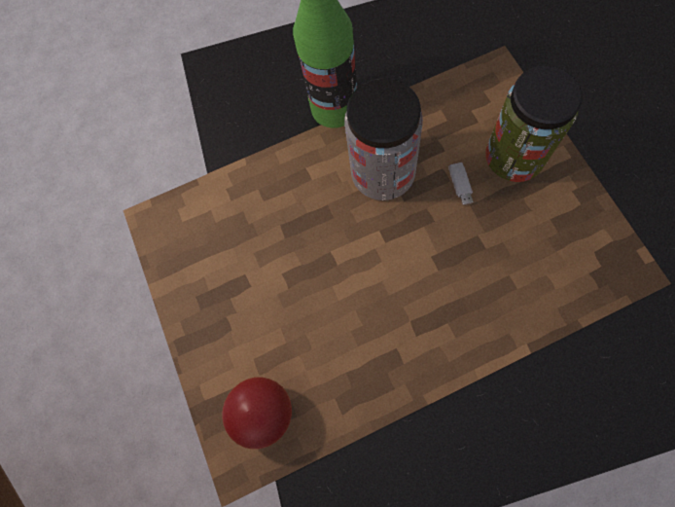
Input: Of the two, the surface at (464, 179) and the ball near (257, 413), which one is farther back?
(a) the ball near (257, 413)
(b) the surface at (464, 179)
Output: (b) the surface at (464, 179)
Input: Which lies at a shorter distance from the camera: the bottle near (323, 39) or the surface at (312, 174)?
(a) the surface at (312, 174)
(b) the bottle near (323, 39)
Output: (b) the bottle near (323, 39)
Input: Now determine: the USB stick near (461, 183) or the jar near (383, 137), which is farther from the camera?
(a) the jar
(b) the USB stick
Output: (b) the USB stick
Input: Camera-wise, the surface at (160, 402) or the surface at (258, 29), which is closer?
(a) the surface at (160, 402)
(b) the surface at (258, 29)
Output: (a) the surface at (160, 402)
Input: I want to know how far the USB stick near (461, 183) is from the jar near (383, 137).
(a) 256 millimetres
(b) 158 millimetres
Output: (b) 158 millimetres
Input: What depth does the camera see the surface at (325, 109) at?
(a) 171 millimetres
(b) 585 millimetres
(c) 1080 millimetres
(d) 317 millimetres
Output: (b) 585 millimetres
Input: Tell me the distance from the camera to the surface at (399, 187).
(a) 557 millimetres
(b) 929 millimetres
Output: (a) 557 millimetres
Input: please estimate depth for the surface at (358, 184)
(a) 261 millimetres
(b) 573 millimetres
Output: (b) 573 millimetres
